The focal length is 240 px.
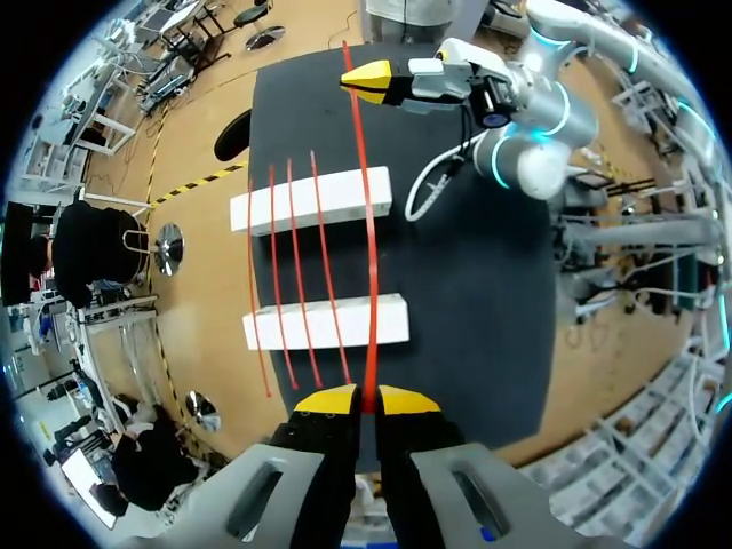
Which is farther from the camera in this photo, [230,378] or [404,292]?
[230,378]

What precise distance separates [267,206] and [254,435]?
173.4 centimetres

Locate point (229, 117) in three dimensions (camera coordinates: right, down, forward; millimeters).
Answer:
(-1009, -1178, 1199)

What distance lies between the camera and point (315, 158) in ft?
1.51

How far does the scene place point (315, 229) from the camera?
473 mm

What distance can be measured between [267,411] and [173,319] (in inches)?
37.54

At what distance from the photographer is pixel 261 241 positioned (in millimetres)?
477

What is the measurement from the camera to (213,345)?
1317mm

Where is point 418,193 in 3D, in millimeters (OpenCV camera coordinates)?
(95, -181, 464)

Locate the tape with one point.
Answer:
(368,229)

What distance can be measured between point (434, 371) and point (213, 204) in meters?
1.53

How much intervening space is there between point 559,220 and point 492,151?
3.179 feet

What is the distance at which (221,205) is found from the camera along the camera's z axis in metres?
1.25

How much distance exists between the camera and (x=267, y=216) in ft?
1.19

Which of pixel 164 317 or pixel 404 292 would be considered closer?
pixel 404 292

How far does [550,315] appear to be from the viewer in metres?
0.47

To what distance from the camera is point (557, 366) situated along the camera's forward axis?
49.54 inches

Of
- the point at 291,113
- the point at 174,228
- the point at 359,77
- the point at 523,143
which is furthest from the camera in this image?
the point at 174,228
